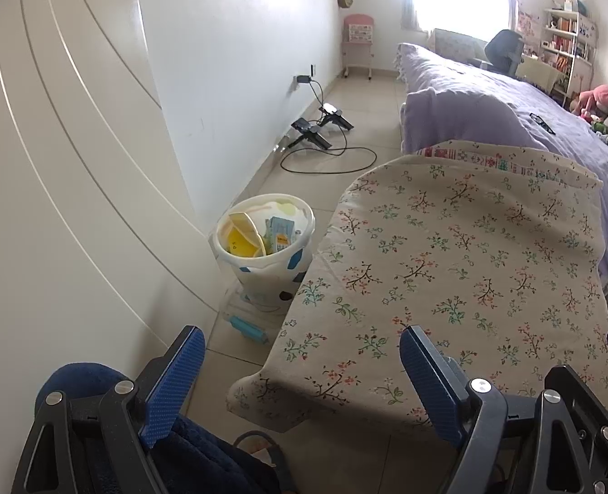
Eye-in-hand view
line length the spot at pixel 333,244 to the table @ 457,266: 0.212 m
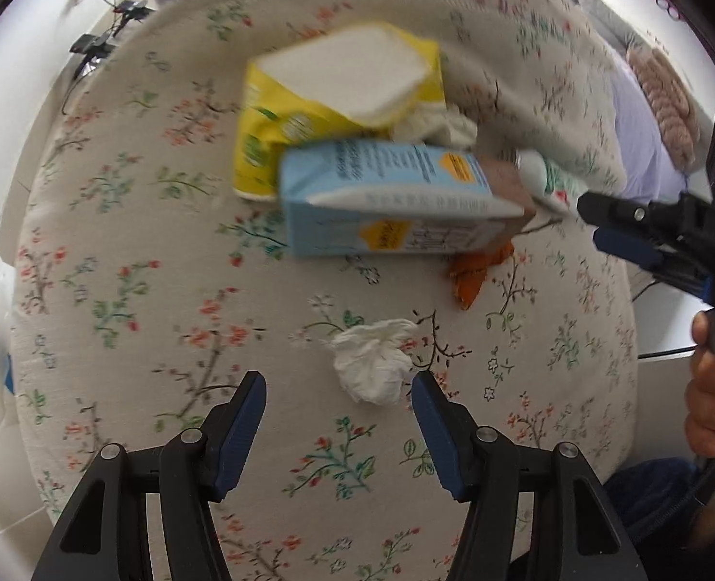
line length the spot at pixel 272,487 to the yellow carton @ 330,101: 0.184 m
